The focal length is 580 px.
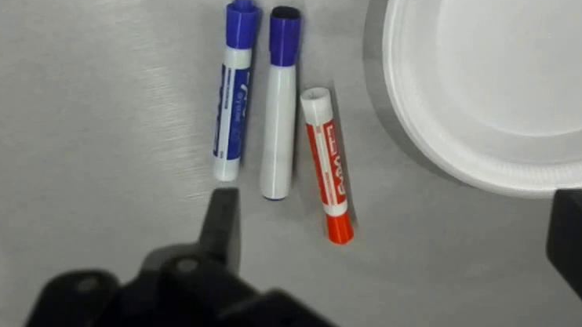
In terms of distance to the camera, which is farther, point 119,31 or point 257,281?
point 257,281

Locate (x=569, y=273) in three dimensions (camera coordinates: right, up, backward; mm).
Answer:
(72, -28, -151)

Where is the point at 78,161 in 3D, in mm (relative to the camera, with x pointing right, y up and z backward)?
(-145, 2, -390)

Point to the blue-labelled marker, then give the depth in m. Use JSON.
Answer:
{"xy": [233, 102], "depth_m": 0.351}

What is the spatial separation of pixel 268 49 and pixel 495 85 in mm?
144

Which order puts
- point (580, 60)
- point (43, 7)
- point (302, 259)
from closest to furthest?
point (43, 7) < point (580, 60) < point (302, 259)

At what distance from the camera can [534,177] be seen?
0.381 meters

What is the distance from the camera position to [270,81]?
354 millimetres

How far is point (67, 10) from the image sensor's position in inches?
13.16

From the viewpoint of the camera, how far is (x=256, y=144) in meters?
0.389

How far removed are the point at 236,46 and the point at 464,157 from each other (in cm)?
16.2

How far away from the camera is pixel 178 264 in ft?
0.381

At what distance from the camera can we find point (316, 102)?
35.5 cm

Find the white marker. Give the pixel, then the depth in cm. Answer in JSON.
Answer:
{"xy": [279, 116], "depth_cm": 36.6}

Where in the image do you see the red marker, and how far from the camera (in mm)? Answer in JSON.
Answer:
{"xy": [329, 165], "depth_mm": 375}

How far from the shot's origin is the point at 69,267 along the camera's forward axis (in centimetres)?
44.1

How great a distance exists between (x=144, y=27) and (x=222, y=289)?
267 mm

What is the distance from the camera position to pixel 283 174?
1.275ft

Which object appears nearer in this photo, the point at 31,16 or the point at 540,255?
the point at 31,16
